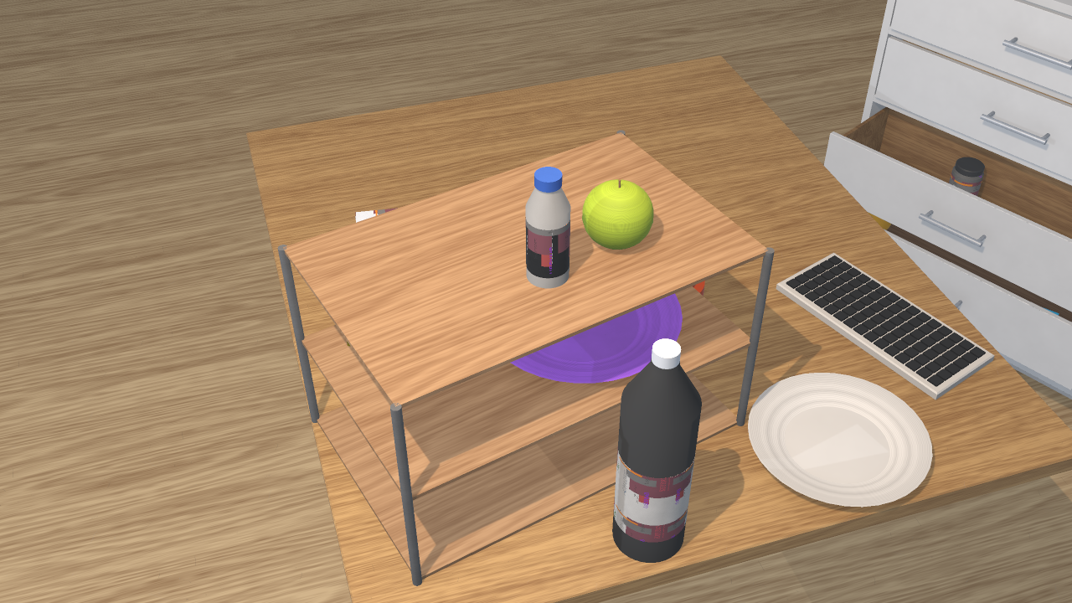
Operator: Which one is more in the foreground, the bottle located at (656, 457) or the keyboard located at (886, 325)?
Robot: the bottle
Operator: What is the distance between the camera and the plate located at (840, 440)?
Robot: 1.47 meters
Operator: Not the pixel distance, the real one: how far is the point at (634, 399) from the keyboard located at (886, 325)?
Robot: 0.60 meters
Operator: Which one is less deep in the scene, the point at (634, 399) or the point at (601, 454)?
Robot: the point at (634, 399)
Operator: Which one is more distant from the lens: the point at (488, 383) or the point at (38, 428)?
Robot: the point at (38, 428)
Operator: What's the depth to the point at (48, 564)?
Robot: 2.17 meters
